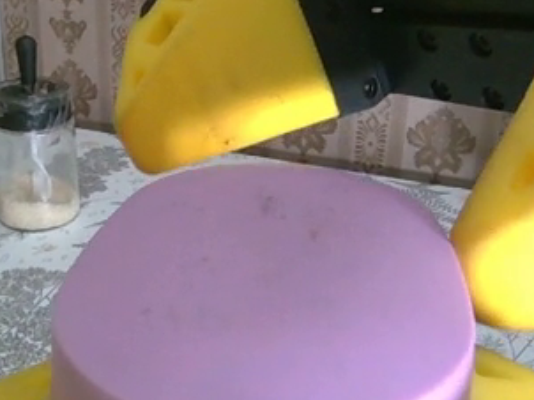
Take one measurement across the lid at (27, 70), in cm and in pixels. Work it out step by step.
Physical size ≈ 7.0 cm
Edges: (25, 36), (31, 129)
Size in pixels = √((31 - 25)² + (129 - 36)²) = 93 px
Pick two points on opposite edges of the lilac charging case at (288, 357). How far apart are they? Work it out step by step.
Physical size ≈ 3.4 cm
Edges: (53, 357), (472, 357)
Size in pixels = 472 - 53 = 419 px
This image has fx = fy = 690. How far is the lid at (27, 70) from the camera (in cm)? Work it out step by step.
Depth = focal length × physical size / size in pixels = 690 × 7.0 / 93 = 51.9 cm
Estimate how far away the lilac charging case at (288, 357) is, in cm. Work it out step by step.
Depth = focal length × physical size / size in pixels = 690 × 3.4 / 419 = 5.6 cm
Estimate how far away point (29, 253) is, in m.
0.516
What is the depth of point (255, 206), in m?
0.075
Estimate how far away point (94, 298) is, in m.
0.060
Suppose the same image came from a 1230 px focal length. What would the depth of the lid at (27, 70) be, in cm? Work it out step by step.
Depth = focal length × physical size / size in pixels = 1230 × 7.0 / 93 = 92.6 cm
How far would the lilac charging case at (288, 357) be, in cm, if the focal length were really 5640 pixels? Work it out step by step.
Depth = focal length × physical size / size in pixels = 5640 × 3.4 / 419 = 45.8 cm
